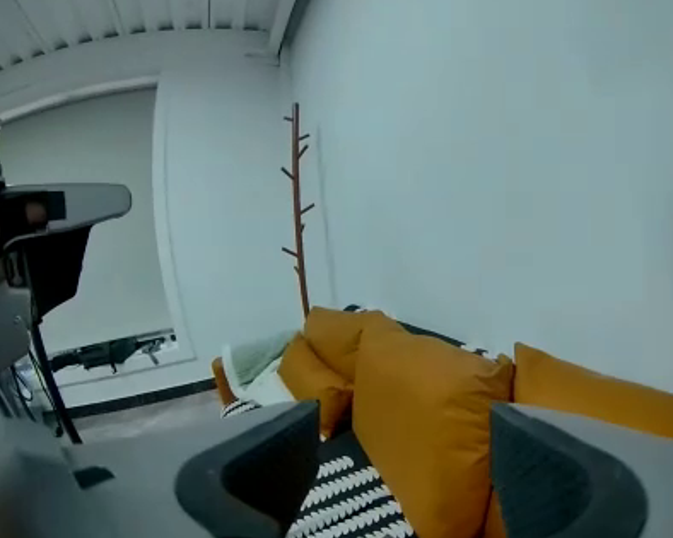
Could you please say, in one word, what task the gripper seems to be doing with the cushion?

Grasping

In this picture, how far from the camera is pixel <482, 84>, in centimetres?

44.1 cm.

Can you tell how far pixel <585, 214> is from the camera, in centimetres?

29.9 cm.

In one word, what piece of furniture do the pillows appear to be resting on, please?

Sofa

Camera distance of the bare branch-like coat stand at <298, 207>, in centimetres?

137.7 cm.

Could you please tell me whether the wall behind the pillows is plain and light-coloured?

Yes, it's plain and light.

